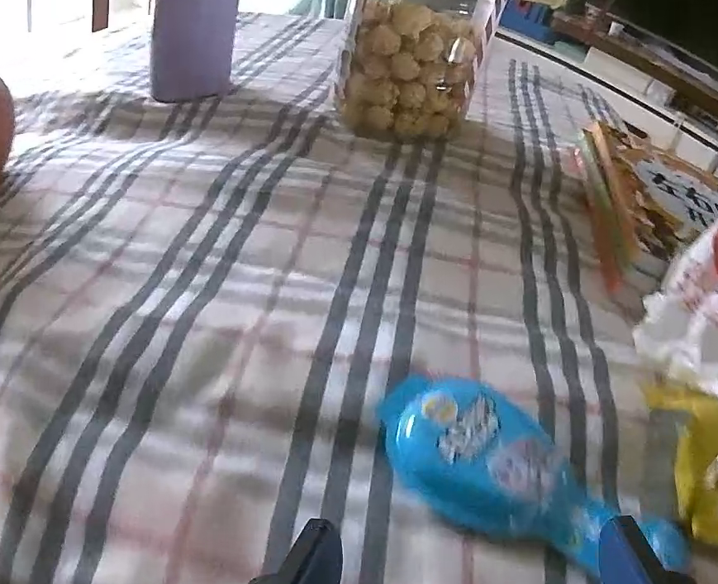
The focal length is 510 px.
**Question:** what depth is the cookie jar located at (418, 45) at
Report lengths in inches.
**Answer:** 11.8in.

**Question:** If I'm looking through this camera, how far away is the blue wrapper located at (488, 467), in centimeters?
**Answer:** 14.3cm.

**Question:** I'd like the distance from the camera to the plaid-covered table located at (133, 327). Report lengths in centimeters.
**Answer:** 18.9cm.

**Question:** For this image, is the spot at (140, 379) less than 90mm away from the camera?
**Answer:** No.

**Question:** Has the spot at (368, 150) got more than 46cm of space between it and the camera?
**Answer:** No.

